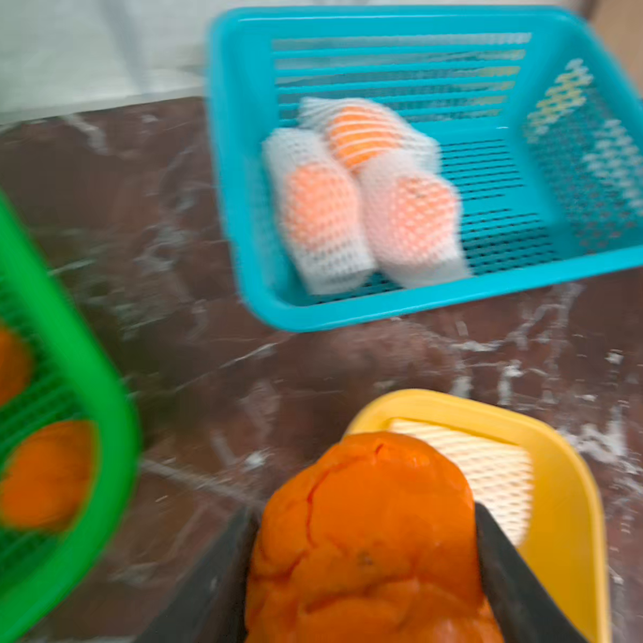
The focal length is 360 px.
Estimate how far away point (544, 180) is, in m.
0.395
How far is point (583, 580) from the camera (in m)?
0.211
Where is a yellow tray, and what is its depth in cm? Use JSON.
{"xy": [562, 550], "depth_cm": 22.9}
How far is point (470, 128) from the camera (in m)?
0.415
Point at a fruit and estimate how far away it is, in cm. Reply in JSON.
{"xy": [366, 552], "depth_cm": 7.4}
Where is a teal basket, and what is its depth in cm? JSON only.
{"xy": [584, 199], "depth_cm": 35.5}
